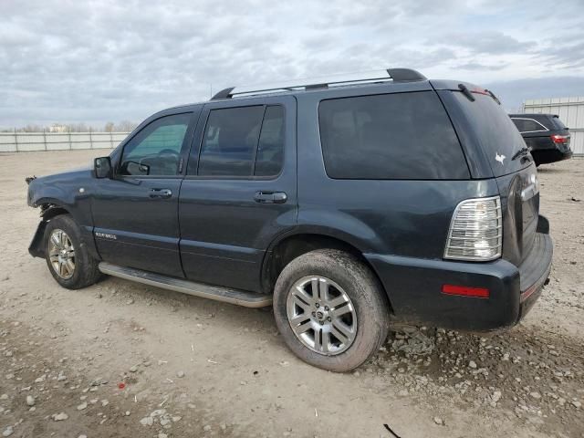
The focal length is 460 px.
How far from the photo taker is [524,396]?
279 cm

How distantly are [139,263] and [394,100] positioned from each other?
263 centimetres

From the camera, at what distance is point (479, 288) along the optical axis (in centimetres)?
255

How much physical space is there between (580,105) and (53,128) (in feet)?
127

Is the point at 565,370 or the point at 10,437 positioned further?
the point at 565,370

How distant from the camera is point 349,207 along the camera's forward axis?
2.90 metres

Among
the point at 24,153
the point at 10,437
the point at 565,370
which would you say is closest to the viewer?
the point at 10,437

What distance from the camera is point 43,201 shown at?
15.8 ft

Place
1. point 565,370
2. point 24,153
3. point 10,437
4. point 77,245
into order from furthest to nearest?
point 24,153 → point 77,245 → point 565,370 → point 10,437

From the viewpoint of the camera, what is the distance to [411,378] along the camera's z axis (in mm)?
3041

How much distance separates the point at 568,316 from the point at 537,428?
168 centimetres

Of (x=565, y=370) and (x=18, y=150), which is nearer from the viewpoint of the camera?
(x=565, y=370)

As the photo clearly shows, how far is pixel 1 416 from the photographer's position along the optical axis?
9.00ft

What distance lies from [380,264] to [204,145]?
1.75 m

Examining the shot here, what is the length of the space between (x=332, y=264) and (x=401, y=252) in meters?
0.47

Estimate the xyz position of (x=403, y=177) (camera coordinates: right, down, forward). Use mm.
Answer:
(666, -247, 2752)

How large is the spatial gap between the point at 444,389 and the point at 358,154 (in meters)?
1.58

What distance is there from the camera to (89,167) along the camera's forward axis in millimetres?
4578

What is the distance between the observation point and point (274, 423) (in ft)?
8.63

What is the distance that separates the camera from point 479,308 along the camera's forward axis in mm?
2588

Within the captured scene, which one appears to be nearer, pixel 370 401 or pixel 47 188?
pixel 370 401

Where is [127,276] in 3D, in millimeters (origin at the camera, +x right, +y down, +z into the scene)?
(-1496, 518, 4195)

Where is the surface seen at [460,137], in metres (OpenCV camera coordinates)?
(0.96, -0.47, 2.63)
